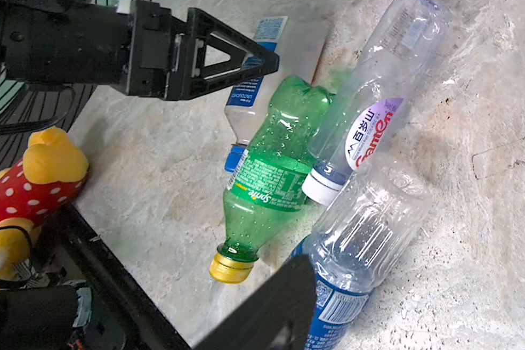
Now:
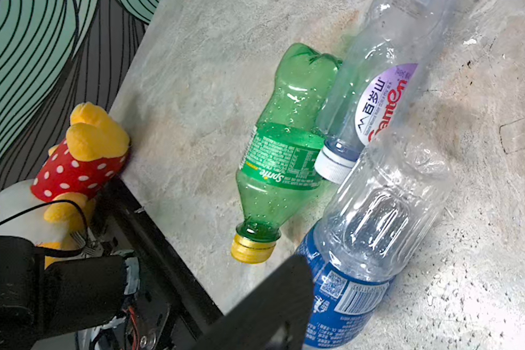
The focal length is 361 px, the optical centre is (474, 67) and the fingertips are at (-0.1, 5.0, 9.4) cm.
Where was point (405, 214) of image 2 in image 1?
[389, 228]
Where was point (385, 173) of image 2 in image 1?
[374, 192]
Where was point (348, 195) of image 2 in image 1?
[336, 213]
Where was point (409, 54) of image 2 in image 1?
[393, 90]
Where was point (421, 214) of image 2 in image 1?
[401, 231]
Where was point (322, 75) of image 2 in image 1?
[314, 106]
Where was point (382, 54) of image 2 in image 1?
[371, 89]
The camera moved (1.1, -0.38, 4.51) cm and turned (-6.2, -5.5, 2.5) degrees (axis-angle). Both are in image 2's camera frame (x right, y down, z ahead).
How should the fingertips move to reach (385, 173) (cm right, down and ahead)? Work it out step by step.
In image 1: (374, 192)
Lens distortion: small
Without the rotation = (374, 192) rotated by (6.2, 5.5, -2.5) degrees = (417, 151)
Parallax in x = 417 - 385 = 32 px
Pixels from centre = 417 - 474 = -57 px
Depth = (focal length * move right - pixels from centre * move ahead) / parallax = (361 * 1.1 - (-57) * 4.51) / 32 = (397.1 - (-257.07)) / 32 = 654.17 / 32 = 20.4 cm
Right of the camera ~ -5.1 cm
Down from the camera ~ 5.6 cm
Offset = (right, down, depth) - fingertips = (-5.1, 5.6, 20.4) - (-0.1, 5.0, 9.4) = (-5.0, 0.6, 11.0) cm
Would the fingertips close on that exact spot? no
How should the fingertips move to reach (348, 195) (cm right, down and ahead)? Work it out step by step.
In image 1: (336, 213)
Lens distortion: small
Without the rotation = (336, 213) rotated by (6.2, 5.5, -2.5) degrees = (384, 170)
Parallax in x = 384 - 348 = 36 px
Pixels from centre = 384 - 474 = -90 px
Depth = (focal length * move right - pixels from centre * move ahead) / parallax = (361 * 1.1 - (-90) * 4.51) / 36 = (397.1 - (-405.9)) / 36 = 803 / 36 = 22.3 cm
Right of the camera ~ -7.8 cm
Down from the camera ~ 7.4 cm
Offset = (right, down, depth) - fingertips = (-7.8, 7.4, 22.3) - (-0.1, 5.0, 9.4) = (-7.7, 2.4, 12.9) cm
Would the fingertips close on that exact spot? no
